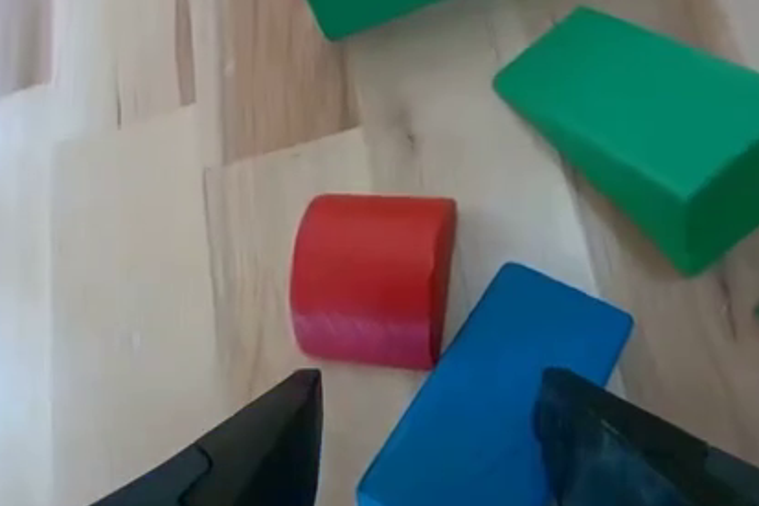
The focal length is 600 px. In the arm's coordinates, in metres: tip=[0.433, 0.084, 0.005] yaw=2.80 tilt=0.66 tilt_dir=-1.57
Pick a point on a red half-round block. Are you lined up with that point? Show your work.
Red half-round block: pixel (372, 278)
Going straight down, the gripper lands at: (443, 402)
Error right in the image ≈ -0.013 m
Error up in the image ≈ 0.024 m
Image right, in the arm's axes = (cos(yaw), sin(yaw)) = (cos(2.80), sin(2.80)) = (-0.942, 0.335)
Image up, in the arm's axes = (-sin(yaw), cos(yaw)) = (-0.335, -0.942)
Move = error right × image right + error up × image up = -0.013 × (-0.942, 0.335) + 0.024 × (-0.335, -0.942) = (0.004, -0.027) m
Goal = tip + move = (0.433, 0.084) + (0.004, -0.027) = (0.437, 0.057) m
Length of the move = √(0.004² + (-0.027)²) = 0.027 m
Lined up (within 0.02 m)? 0.027 ≥ 0.02, so no
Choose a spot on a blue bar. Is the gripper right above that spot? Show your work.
Blue bar: pixel (491, 427)
Going straight down, the gripper lands at: (443, 402)
Error right in the image ≈ 0.009 m
Error up in the image ≈ -0.004 m
Image right, in the arm's axes = (cos(yaw), sin(yaw)) = (cos(2.80), sin(2.80)) = (-0.942, 0.335)
Image up, in the arm's axes = (-sin(yaw), cos(yaw)) = (-0.335, -0.942)
Move = error right × image right + error up × image up = 0.009 × (-0.942, 0.335) + (-0.004) × (-0.335, -0.942) = (-0.007, 0.007) m
Goal = tip + move = (0.433, 0.084) + (-0.007, 0.007) = (0.426, 0.091) m
Length of the move = √((-0.007)² + 0.007²) = 0.010 m
Lined up (within 0.02 m)? 0.010 < 0.02, so yes
